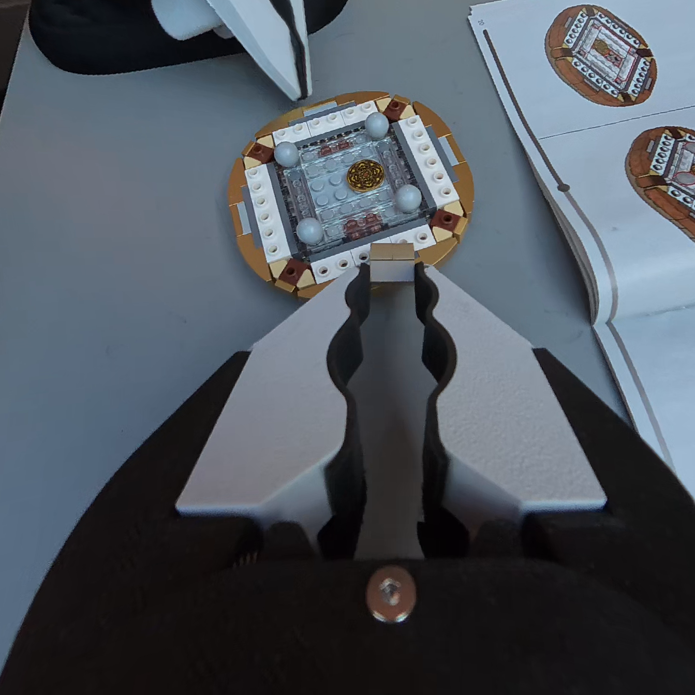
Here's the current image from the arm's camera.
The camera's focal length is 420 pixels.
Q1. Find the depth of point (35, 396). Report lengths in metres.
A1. Roughly 0.189 m from the viewpoint.

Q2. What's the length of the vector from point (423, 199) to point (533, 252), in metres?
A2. Close to 0.051 m.

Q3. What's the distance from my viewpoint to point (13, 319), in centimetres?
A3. 20.2 cm from the camera.

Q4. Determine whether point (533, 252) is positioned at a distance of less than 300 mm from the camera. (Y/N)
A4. Y.

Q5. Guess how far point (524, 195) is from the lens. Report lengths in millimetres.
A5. Roughly 170 mm from the viewpoint.

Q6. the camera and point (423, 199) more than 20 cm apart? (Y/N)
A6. N.

